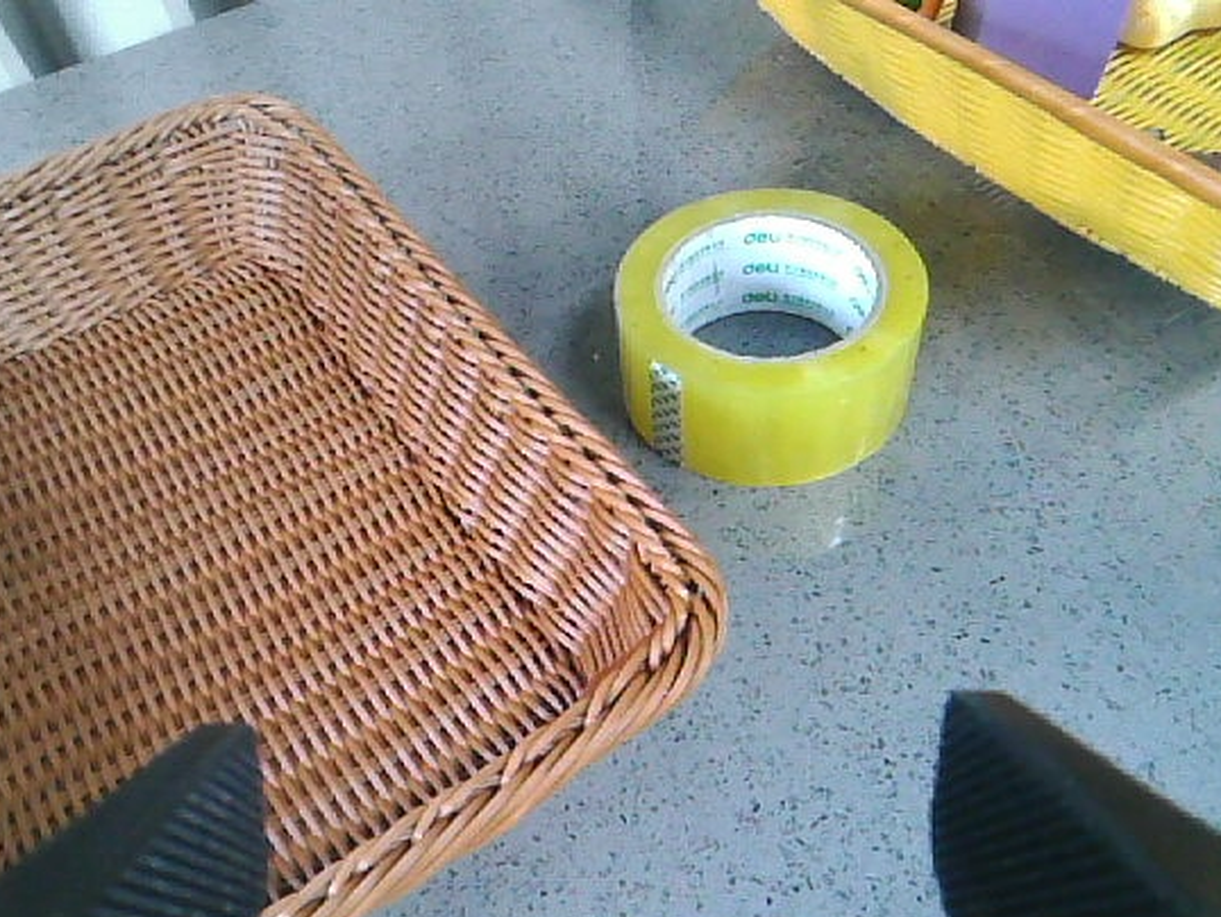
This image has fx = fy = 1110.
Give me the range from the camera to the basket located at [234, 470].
The camera is 404 mm from the basket located at [234, 470].

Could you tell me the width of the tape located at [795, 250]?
About 102 mm.

